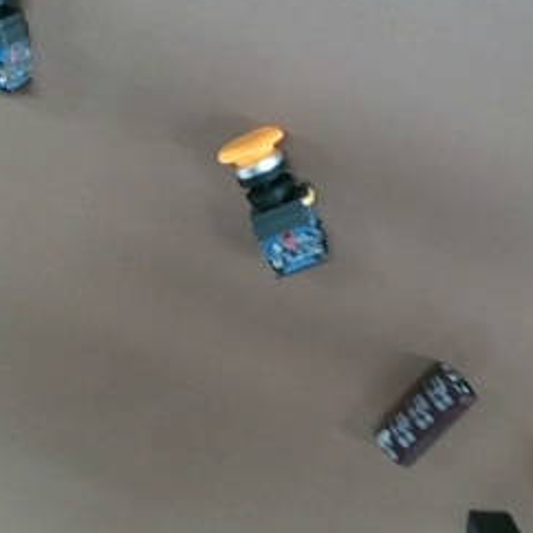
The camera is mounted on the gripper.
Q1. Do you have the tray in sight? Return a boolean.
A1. false

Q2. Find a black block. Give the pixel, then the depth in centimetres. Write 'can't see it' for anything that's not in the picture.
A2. (x=423, y=415), 50.9cm

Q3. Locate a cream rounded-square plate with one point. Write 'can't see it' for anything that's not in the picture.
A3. can't see it

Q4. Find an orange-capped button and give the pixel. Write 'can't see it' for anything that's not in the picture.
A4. (x=276, y=203)

